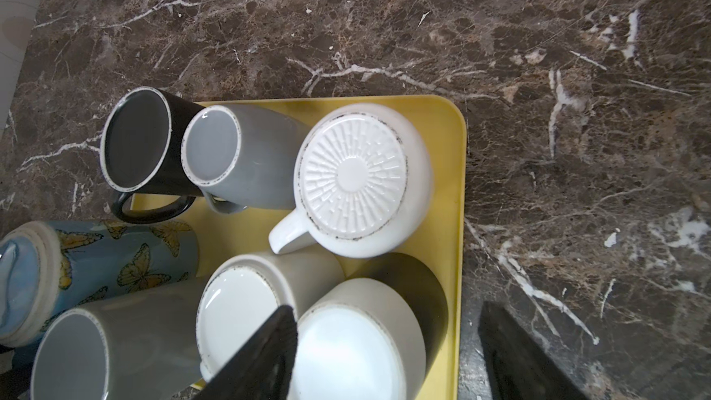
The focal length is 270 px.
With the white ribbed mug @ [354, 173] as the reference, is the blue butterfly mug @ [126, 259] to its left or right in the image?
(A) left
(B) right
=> A
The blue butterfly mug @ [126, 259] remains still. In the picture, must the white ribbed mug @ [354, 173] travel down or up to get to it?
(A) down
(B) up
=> A
